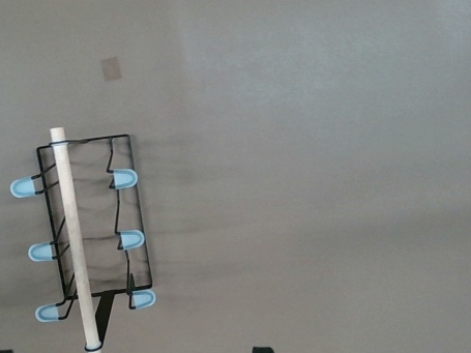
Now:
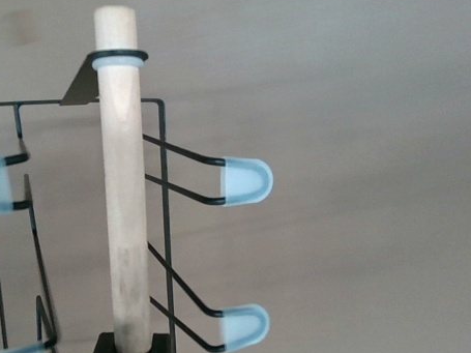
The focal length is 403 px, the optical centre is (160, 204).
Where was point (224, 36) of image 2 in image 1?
[247, 87]
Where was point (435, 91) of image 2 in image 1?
[387, 135]
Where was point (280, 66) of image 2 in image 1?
[283, 110]
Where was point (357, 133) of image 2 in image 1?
[334, 159]
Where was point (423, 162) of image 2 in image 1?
[380, 184]
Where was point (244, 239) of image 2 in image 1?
[252, 230]
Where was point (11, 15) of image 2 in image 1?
[107, 61]
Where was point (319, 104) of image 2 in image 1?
[308, 137]
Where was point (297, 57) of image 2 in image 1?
[295, 105]
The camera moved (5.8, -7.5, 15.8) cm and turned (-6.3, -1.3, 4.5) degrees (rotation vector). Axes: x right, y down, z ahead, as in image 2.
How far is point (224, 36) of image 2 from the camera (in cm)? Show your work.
Match in image 1: (247, 87)
Lens distortion: small
Corrected for the turn = (247, 87) rotated by (6.3, 1.3, -4.5) degrees = (249, 29)
Parallax in x = 249 − 224 = 25 px
Pixels from centre = 249 − 160 = 89 px
Depth = (focal length × move right − pixels from centre × move ahead) ÷ parallax = (403 × 5.8 − 89 × 15.8) ÷ 25 = (2337.4 − 1406.2) ÷ 25 = 931.2 ÷ 25 = 37.2 cm
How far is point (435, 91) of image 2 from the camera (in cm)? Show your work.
Match in image 1: (387, 135)
Lens distortion: small
Corrected for the turn = (387, 135) rotated by (6.3, 1.3, -4.5) degrees = (398, 68)
Parallax in x = 398 − 435 = -37 px
Pixels from centre = 398 − 160 = 238 px
Depth = (focal length × move right − pixels from centre × move ahead) ÷ parallax = (403 × 5.8 − 238 × 15.8) ÷ (-37) = (2337.4 − 3760.4) ÷ (-37) = -1423 ÷ (-37) = 38.5 cm
